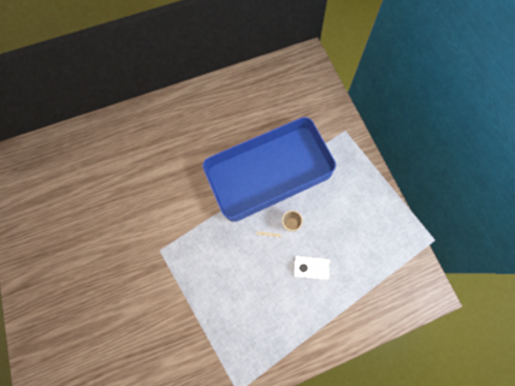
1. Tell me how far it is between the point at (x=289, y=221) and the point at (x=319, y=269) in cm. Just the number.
14
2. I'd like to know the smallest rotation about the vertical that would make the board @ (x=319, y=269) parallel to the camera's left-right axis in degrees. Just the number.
7
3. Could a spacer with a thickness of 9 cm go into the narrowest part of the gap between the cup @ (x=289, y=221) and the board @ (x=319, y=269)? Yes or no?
no
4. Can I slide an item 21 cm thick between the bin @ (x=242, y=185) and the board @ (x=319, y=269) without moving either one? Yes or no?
no
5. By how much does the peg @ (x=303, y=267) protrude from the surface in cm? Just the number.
2
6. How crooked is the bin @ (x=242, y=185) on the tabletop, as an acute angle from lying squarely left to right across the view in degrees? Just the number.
24
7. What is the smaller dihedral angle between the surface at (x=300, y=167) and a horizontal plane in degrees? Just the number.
0
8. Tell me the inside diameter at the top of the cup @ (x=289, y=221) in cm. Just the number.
4
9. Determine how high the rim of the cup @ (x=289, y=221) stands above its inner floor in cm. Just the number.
5
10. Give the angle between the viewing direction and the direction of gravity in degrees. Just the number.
15
